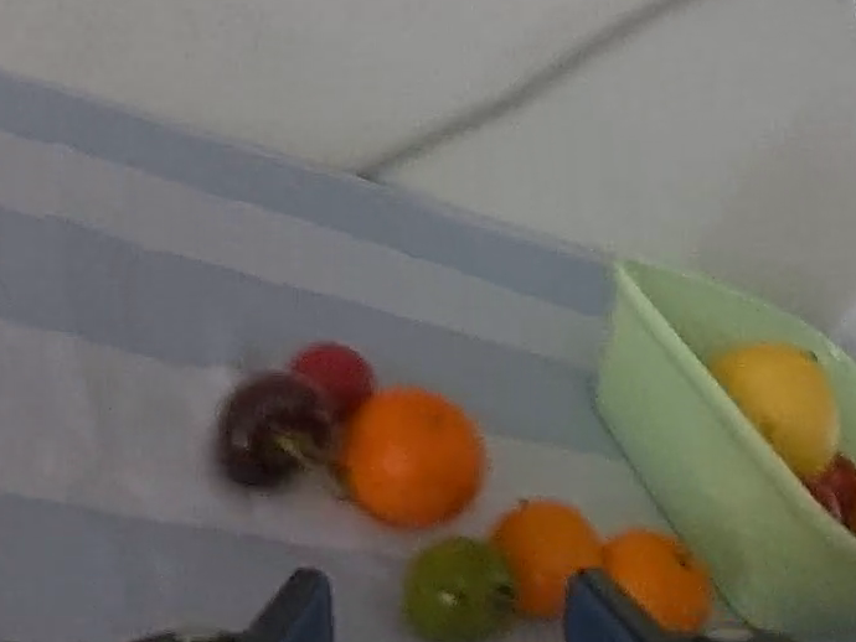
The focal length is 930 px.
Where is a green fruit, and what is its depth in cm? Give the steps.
Position in the image: (459, 593)
Edges: (401, 611), (511, 574)
Span in the image = √((511 − 401)² + (611 − 574)²) = 116 px
Real span ≈ 2.7 cm
Distance from the camera = focal length × real span / span in the image = 930 × 2.7 / 116 = 21.6 cm
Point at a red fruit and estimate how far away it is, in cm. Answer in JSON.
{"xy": [336, 371], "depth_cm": 24.7}
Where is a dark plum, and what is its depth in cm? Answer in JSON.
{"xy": [269, 426], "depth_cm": 21.6}
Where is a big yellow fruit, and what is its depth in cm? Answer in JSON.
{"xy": [779, 402], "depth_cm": 33.2}
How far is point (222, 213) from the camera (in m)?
0.334
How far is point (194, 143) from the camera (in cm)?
37.8
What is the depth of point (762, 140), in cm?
53.0
